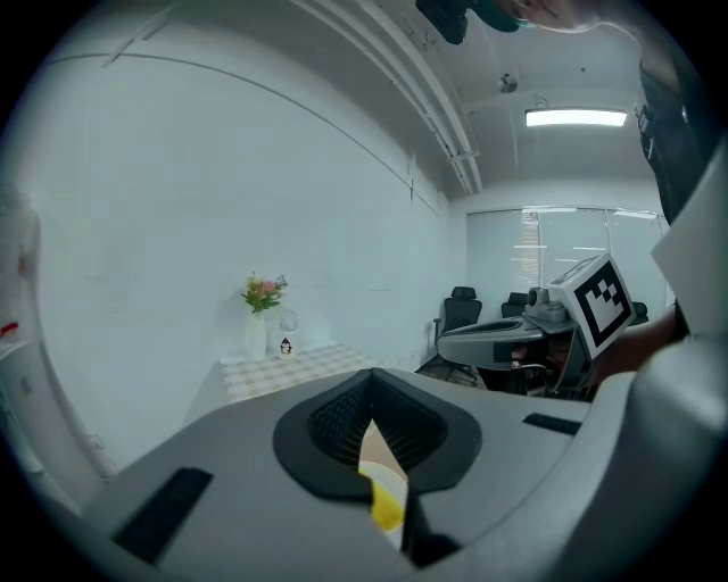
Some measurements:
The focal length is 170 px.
Between point (387, 375) and point (316, 265), the lens is nearest to point (387, 375).
Of point (373, 222) and point (321, 271), the camera is closer to point (321, 271).
Along the camera's viewing axis, point (458, 258) is 2.12 meters out.
